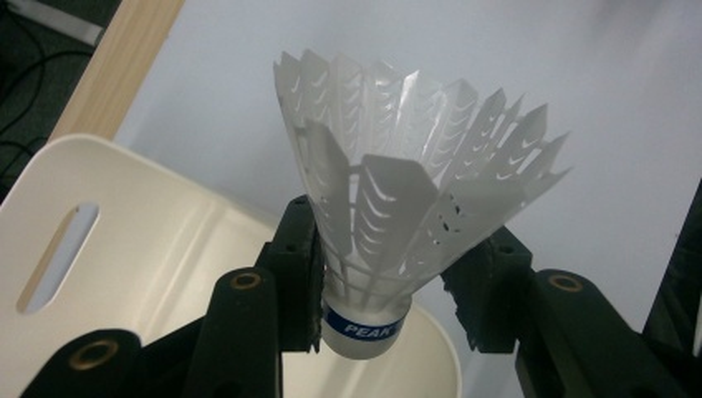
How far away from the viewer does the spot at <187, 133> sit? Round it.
37 centimeters from the camera.

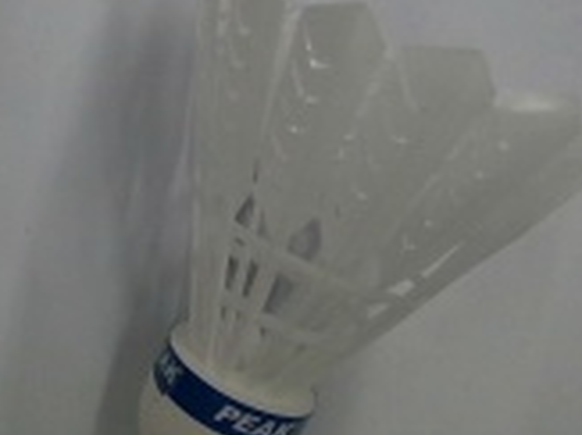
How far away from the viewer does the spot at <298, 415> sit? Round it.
12 centimeters from the camera.

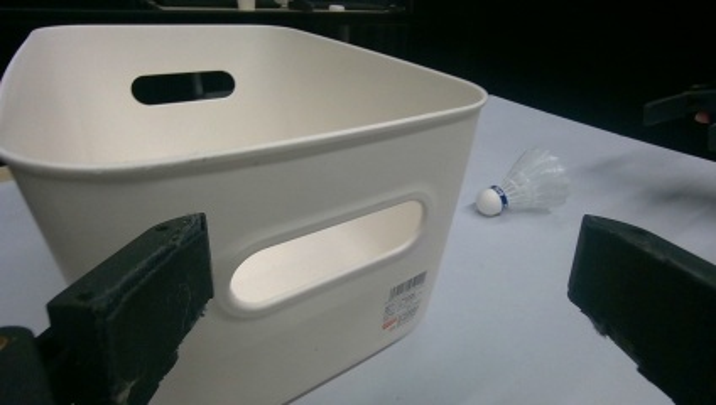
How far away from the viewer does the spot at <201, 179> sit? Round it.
10 centimeters from the camera.

